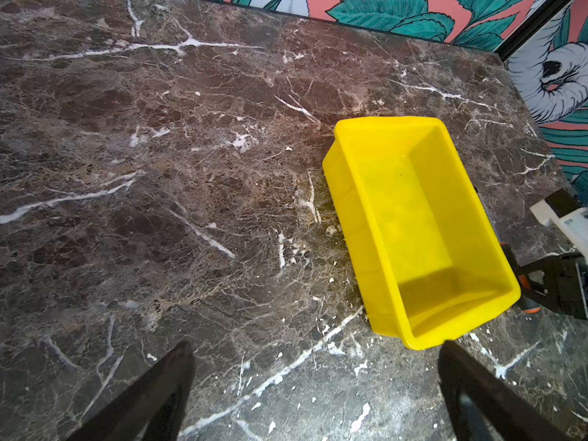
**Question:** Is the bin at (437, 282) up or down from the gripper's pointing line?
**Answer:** down

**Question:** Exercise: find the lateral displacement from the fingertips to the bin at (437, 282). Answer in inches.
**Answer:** 6.8 inches to the right

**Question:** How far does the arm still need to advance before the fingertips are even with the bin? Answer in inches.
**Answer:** about 8.0 inches

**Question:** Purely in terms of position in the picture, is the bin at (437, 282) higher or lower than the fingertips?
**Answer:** higher

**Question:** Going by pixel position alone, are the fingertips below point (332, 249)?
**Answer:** yes

